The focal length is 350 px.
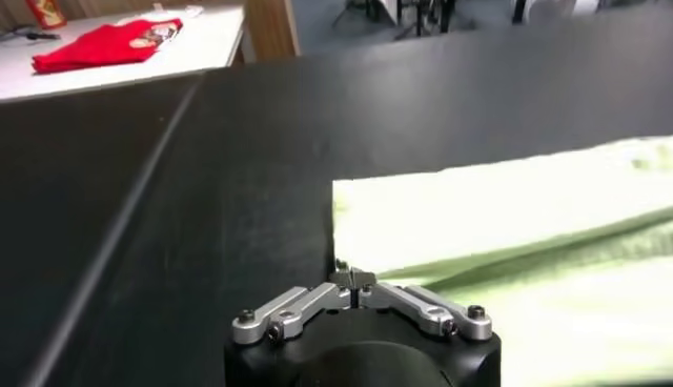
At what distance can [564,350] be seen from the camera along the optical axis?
226 mm

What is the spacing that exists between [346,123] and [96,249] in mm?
300

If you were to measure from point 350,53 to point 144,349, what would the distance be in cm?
52.1

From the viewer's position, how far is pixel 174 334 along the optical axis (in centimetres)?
25.0

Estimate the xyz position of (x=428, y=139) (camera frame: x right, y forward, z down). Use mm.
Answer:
(104, 392, -63)

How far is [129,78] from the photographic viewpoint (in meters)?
0.644

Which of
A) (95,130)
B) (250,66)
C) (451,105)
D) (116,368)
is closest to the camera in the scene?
(116,368)

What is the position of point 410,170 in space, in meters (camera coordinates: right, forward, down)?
(0.076, 0.355, -0.025)

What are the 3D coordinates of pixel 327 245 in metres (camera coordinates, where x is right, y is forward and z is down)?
(-0.008, 0.297, 0.043)

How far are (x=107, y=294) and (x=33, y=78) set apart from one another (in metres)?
0.689

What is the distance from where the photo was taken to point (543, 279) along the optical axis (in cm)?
25.5

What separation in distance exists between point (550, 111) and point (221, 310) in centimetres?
41.0

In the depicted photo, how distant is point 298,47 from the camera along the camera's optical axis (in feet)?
3.387

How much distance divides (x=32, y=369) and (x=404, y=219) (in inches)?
11.65

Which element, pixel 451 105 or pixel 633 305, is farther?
pixel 451 105

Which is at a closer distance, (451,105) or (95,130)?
(451,105)

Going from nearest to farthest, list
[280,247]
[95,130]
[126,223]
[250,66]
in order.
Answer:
[280,247]
[126,223]
[95,130]
[250,66]

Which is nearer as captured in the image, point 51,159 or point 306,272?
point 306,272

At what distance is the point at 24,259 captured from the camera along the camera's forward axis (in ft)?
1.072

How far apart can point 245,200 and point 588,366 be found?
0.305m

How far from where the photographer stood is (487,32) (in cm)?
58.6

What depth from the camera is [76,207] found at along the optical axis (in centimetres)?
37.7

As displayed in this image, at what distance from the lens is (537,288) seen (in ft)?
0.824
